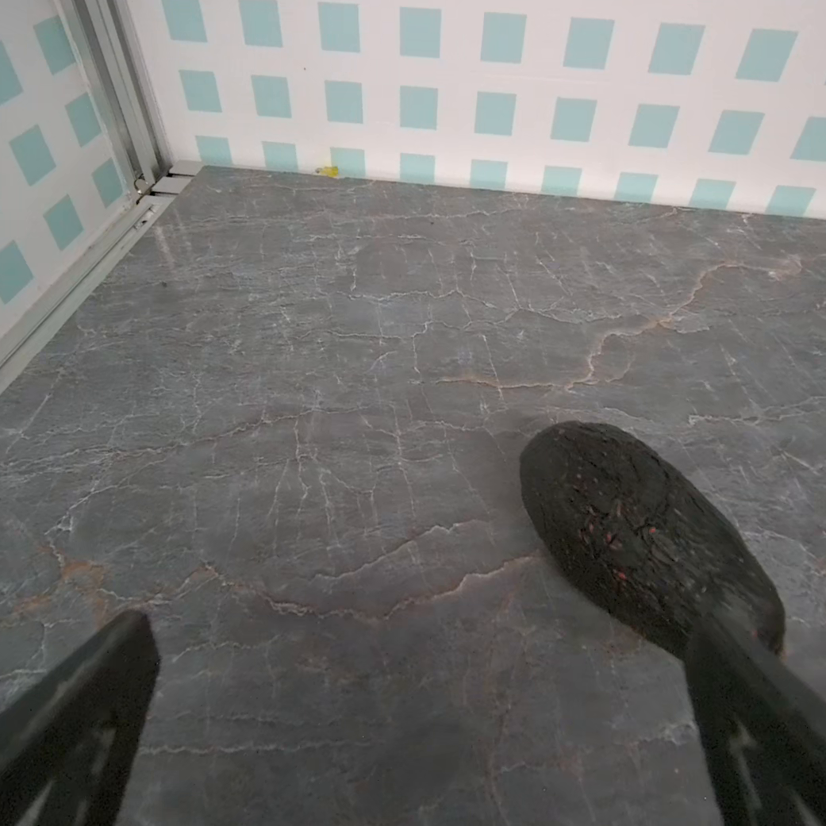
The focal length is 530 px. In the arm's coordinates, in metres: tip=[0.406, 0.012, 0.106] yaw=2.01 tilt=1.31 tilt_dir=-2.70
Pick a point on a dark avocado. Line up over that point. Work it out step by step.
Dark avocado: pixel (643, 544)
Where the gripper would land: (403, 789)
Offset right in the image: about 0.075 m
Offset up in the image: about 0.050 m
Image right, in the arm's axes = (cos(yaw), sin(yaw)) = (cos(2.01), sin(2.01)) = (-0.425, 0.905)
Image up, in the arm's axes = (-sin(yaw), cos(yaw)) = (-0.905, -0.425)
Move = offset right * image right + offset up * image up = 0.075 * (-0.425, 0.905) + 0.050 * (-0.905, -0.425) = (-0.077, 0.047) m
Goal = tip + move = (0.406, 0.012) + (-0.077, 0.047) = (0.329, 0.059) m
Length of the move = sqrt((-0.077)^2 + 0.047^2) = 0.090 m
Lined up before moving (within 0.02 m)? 0.090 >= 0.02, so no
